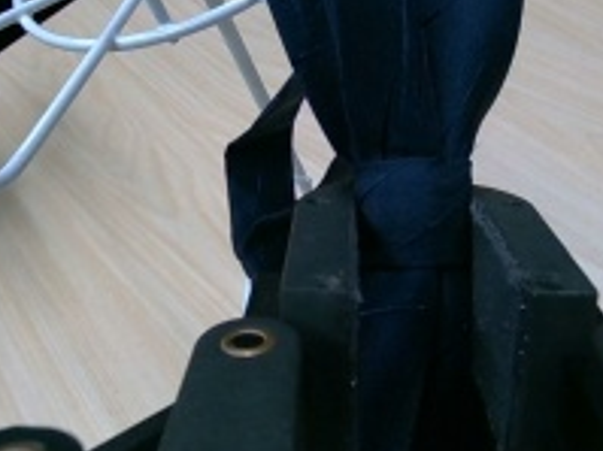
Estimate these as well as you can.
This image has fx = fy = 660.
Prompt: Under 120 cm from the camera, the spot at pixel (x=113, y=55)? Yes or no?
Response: Yes.

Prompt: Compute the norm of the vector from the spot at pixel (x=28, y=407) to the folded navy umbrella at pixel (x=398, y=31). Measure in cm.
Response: 34.6

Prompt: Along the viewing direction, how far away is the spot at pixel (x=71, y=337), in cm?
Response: 38.6

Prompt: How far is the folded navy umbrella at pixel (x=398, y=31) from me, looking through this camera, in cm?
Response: 8.8

